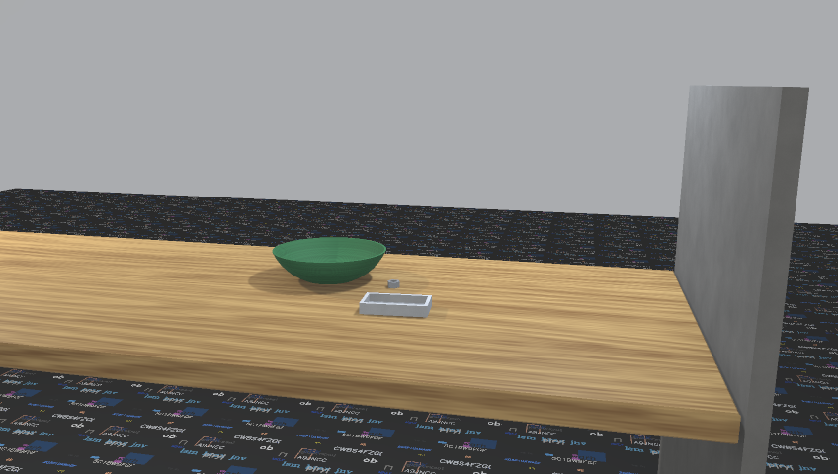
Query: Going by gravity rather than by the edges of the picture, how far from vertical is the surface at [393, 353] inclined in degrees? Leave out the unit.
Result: 90
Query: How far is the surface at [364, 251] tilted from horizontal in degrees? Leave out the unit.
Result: 53
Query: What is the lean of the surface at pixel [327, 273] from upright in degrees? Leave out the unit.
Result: 39
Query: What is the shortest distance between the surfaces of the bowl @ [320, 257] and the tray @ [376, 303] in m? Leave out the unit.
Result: 0.065
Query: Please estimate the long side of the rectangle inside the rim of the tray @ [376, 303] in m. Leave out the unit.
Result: 0.078
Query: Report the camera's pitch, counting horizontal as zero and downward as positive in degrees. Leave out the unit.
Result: 12
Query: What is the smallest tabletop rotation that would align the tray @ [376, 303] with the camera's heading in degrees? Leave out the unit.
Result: 82
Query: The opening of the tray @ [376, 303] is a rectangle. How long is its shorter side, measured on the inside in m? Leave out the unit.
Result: 0.039
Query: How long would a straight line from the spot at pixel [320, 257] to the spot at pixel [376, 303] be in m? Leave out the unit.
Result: 0.256
